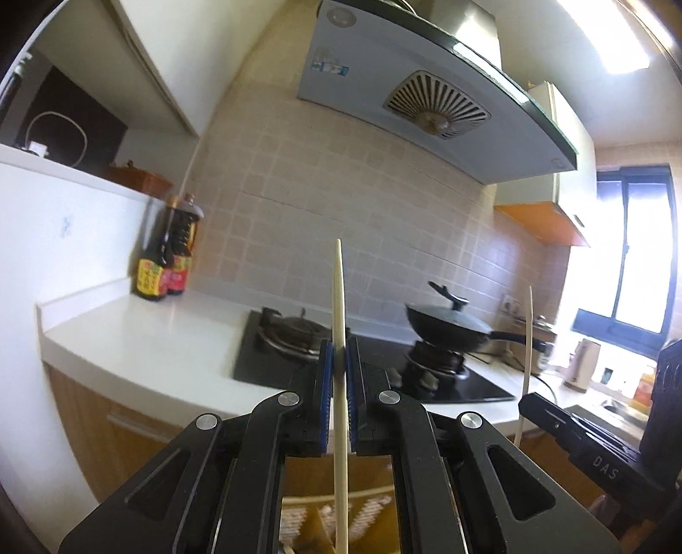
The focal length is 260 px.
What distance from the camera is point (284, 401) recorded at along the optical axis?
79 millimetres

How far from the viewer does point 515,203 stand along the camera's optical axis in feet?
3.071

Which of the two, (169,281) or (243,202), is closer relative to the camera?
(169,281)

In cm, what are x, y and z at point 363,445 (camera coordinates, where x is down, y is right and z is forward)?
(5.1, 0.7, 6.8)

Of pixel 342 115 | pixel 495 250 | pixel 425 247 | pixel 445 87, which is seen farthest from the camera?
pixel 495 250

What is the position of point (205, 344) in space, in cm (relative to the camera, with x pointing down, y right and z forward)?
(12.8, -26.1, 44.9)

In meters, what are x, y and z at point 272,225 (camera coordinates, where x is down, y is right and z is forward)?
(-0.171, -0.226, 0.841)

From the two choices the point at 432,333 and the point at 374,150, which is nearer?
the point at 432,333

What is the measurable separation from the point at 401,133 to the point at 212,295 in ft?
2.952

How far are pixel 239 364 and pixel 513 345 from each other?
1.137m

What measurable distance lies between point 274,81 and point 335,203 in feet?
1.766

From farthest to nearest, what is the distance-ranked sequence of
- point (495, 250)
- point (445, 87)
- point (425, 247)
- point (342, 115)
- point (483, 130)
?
point (495, 250), point (425, 247), point (342, 115), point (483, 130), point (445, 87)

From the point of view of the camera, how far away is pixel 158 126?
2.009ft

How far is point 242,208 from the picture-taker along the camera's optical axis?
807 mm

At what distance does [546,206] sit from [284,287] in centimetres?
107.3

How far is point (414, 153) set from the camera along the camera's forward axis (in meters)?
0.933

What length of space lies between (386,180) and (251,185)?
1.575 ft

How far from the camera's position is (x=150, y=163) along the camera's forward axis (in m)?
0.668

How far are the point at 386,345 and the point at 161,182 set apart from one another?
2.823 feet

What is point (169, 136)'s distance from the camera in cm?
67.2

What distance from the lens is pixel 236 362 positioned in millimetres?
415

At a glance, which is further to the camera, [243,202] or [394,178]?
[394,178]

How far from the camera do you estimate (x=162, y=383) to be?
27.7cm
